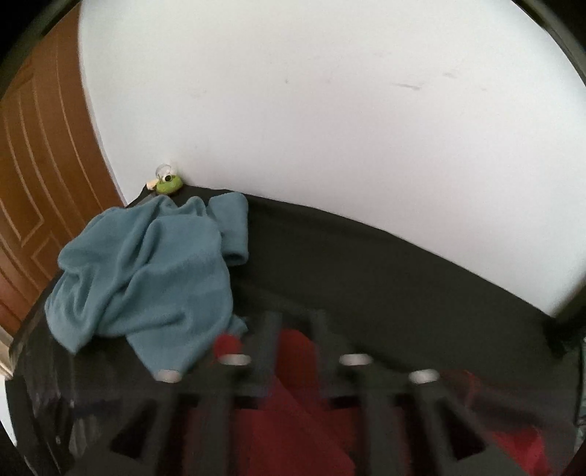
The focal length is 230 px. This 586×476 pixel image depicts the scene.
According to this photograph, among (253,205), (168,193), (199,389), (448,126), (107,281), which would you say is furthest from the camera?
(168,193)

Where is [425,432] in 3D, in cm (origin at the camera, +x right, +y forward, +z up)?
(3.8, 4.3, -5.1)

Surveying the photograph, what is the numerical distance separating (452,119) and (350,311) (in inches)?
9.26

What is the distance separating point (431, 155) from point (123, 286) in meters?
0.382

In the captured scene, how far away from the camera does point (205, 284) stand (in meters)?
0.222

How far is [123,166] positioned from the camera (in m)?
0.649

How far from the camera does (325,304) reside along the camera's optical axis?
0.778 ft

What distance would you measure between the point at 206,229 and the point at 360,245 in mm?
191

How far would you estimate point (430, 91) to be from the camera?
14.9 cm

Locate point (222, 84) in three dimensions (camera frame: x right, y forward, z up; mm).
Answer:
(-113, 260, 271)

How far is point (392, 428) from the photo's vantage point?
4.6 centimetres

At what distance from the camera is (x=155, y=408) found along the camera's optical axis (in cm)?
5.2

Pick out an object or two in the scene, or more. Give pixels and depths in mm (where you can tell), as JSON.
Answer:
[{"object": "brown wooden door", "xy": [37, 164]}, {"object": "small green toy", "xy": [167, 186], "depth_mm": 435}, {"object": "blue garment", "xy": [147, 271], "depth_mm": 218}, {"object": "white wall", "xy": [330, 110], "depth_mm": 225}, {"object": "red garment", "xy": [293, 403]}]

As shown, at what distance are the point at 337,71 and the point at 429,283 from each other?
272 millimetres

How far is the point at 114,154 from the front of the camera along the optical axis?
639 millimetres

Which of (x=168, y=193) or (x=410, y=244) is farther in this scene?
(x=168, y=193)

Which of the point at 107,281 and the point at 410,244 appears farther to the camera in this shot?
the point at 410,244

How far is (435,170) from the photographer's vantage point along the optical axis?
0.206 meters
